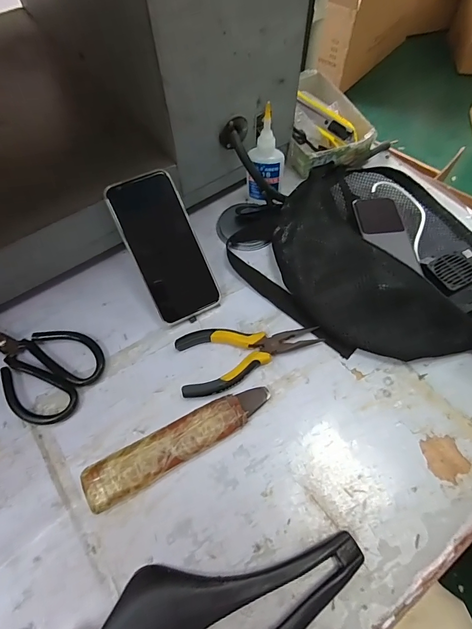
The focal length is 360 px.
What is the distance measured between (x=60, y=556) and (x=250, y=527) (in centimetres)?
16.7

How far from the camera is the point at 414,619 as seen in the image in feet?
1.369

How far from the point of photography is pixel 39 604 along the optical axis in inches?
11.71

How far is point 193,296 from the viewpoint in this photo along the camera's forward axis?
0.413m

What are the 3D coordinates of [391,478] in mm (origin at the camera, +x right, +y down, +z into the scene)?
(144, 152, 335)

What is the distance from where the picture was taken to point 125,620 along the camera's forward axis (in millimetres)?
275

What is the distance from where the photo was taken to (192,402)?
374mm

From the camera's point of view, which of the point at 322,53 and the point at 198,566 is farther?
the point at 322,53

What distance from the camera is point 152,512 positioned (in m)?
0.329

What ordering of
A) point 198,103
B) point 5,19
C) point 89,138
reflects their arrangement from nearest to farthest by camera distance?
point 198,103 < point 89,138 < point 5,19

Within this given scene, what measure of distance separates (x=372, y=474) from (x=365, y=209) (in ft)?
0.971

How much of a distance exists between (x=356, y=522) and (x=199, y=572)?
142mm

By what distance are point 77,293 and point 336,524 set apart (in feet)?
1.257

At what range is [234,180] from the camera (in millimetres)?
491

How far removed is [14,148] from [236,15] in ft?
1.081

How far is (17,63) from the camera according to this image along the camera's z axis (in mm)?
568

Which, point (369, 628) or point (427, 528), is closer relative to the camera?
point (369, 628)

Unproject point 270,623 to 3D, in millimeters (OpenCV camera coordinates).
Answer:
(28, 246, 286)

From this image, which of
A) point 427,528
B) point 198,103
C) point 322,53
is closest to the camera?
point 427,528

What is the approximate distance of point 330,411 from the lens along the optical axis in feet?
1.201

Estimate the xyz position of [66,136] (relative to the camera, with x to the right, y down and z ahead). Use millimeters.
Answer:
(-230, -241, 489)

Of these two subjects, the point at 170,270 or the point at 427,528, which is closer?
the point at 427,528

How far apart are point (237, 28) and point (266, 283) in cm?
25.9
